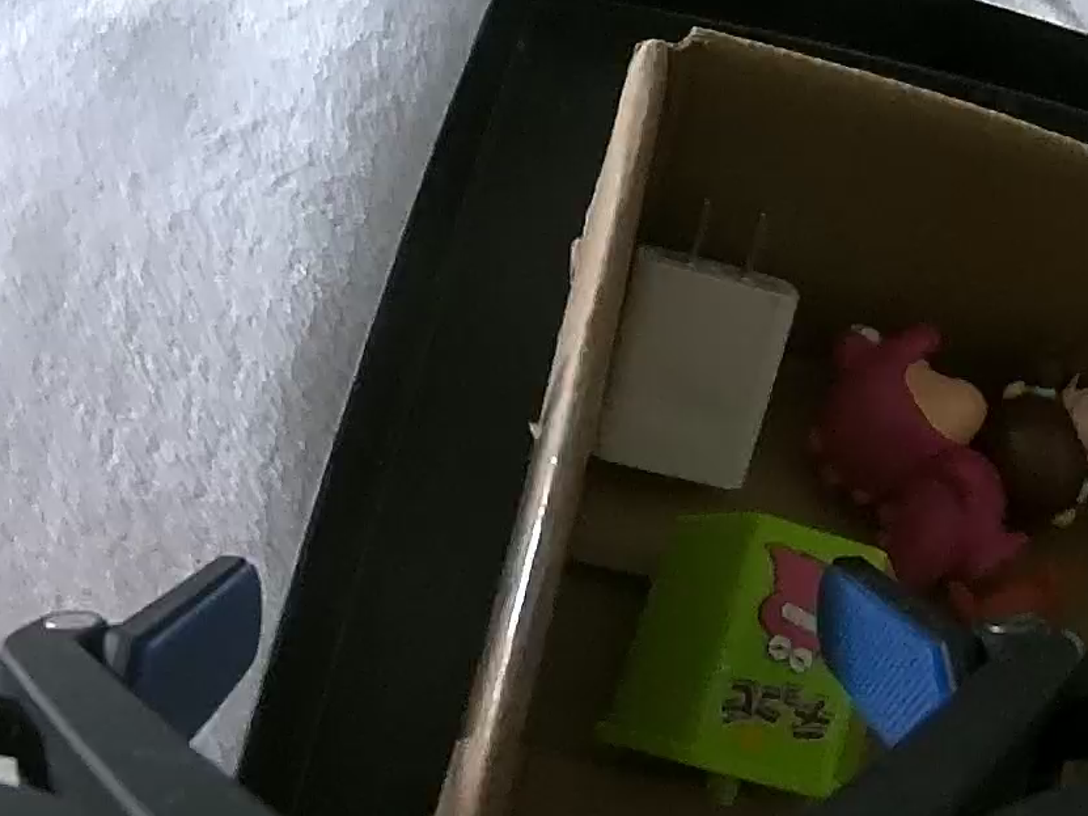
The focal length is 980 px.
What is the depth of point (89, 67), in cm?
28.6
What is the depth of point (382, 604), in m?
0.201
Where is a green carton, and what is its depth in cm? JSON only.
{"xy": [731, 690], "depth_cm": 14.9}
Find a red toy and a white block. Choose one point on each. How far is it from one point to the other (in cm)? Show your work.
Red toy: at (897, 425), depth: about 19.0 cm
White block: at (701, 330), depth: about 19.1 cm
Difference across the image: about 4.6 cm
Depth difference = 19.1 - 19.0 = 0.1 cm
Distance = sqrt(difference across the image^2 + depth difference^2) = sqrt(4.6^2 + 0.1^2) = 4.6 cm
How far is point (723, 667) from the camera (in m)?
0.151
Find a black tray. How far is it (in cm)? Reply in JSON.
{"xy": [389, 601], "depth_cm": 20.1}
